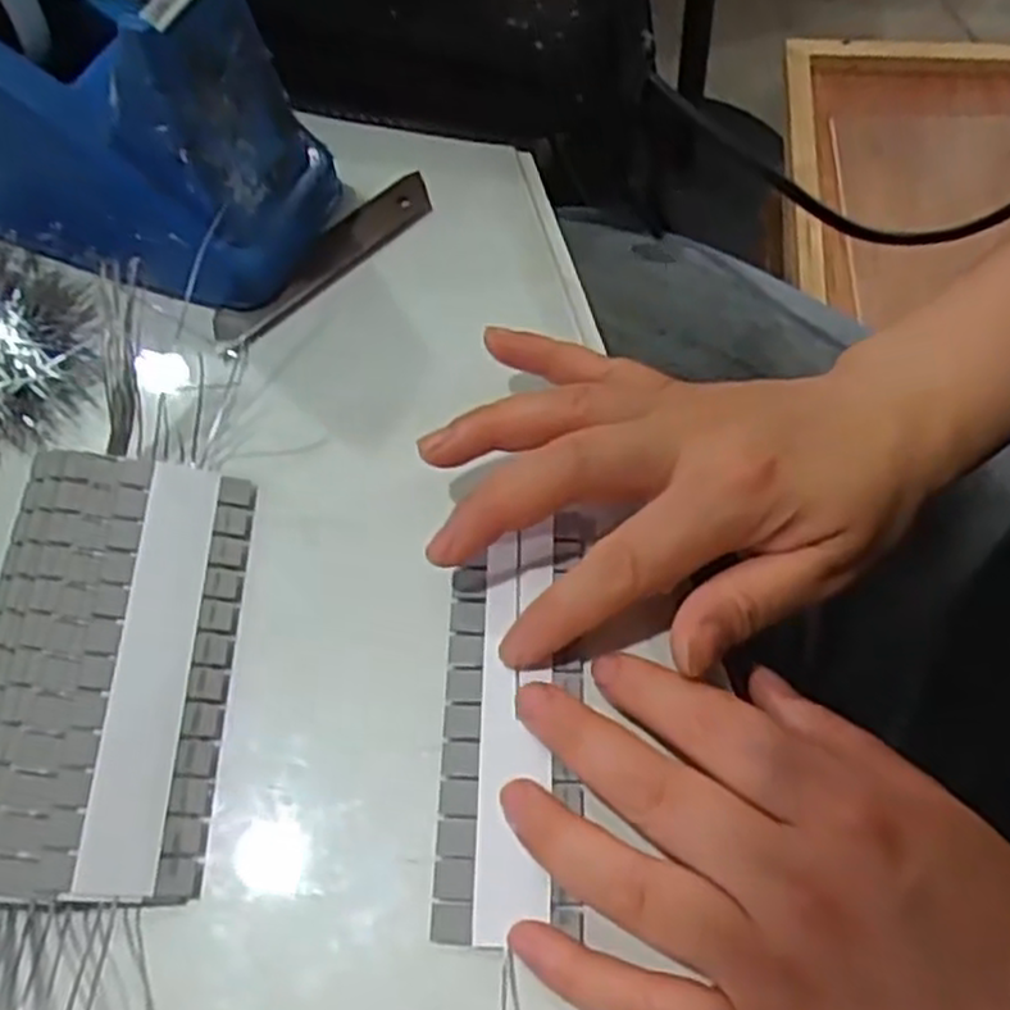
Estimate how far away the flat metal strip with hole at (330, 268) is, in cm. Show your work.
Endpoints: (215, 340), (425, 184)
Actual size ~ 9.7 cm
Apparent size = sqrt((425 - 215)**2 + (340 - 184)**2) = 262 px
Focal length ~ 950 px
Depth = focal length * actual size / apparent size = 950 * 9.7 / 262 = 35.2 cm
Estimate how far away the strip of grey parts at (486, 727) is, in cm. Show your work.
Endpoints: (500, 540), (497, 950)
Actual size ~ 11.9 cm
Apparent size = sqrt((500 - 497)**2 + (950 - 540)**2) = 410 px
Depth = focal length * actual size / apparent size = 950 * 11.9 / 410 = 27.6 cm
